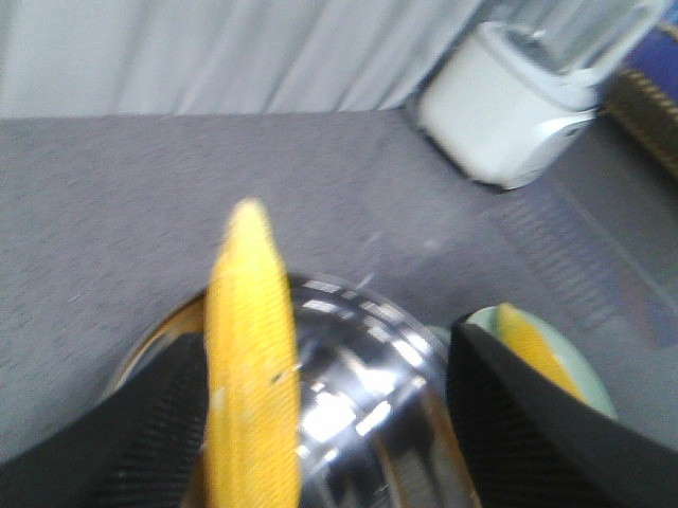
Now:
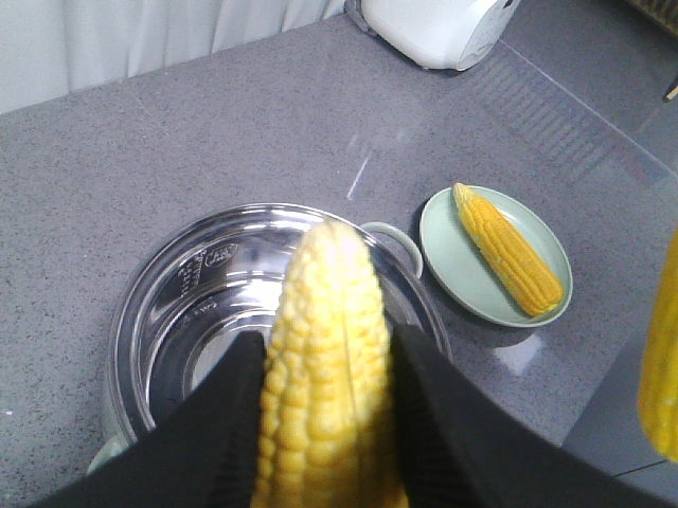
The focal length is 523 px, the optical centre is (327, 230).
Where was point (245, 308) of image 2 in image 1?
hidden
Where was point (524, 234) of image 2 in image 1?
[569, 379]
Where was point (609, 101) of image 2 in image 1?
[647, 254]
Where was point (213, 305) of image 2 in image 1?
hidden
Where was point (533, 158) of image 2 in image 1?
[575, 296]
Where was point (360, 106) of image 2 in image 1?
[405, 201]
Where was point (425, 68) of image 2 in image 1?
[470, 179]
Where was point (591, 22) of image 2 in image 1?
[629, 175]
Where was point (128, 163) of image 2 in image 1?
[153, 202]
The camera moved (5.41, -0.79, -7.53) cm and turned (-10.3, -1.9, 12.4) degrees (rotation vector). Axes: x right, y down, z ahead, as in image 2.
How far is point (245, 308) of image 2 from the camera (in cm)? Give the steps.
Match in image 1: hidden, so can't triangulate
Depth by eye ≈ 43.4 cm
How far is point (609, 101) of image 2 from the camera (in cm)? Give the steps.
Match in image 1: (647, 254)
Lens distortion: small
Without the rotation = (647, 254) rotated by (10.3, 1.9, -12.4) degrees = (665, 85)
Disparity in x = 665 − 609 = 56 px
Pixels from centre = 665 − 327 = 338 px
Depth = (focal length × move right − pixels from centre × move ahead) ÷ disparity = (523 × 5.41 − 338 × (-7.53)) ÷ 56 = (2829.43 − (-2545.14)) ÷ 56 = 5374.57 ÷ 56 = 96.0 cm
